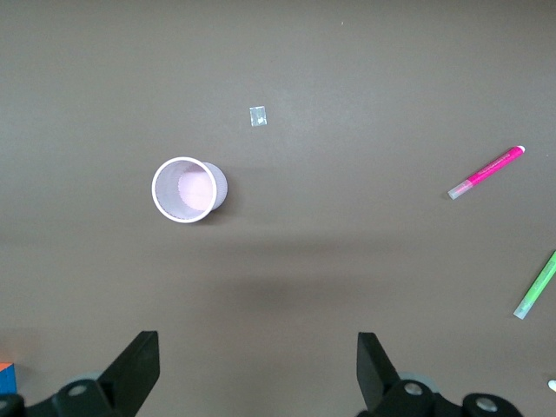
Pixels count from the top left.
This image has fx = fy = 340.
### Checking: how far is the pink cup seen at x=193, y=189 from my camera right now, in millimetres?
That's 552 mm.

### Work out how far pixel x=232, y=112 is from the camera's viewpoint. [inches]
It's roughly 21.1 in from the lens.

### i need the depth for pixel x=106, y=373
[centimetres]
It's about 11.6 cm away.

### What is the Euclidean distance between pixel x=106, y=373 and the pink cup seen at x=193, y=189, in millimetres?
They're about 452 mm apart.

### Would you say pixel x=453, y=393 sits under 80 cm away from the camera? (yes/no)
Yes.

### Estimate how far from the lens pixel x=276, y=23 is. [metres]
It's 0.515 m away.

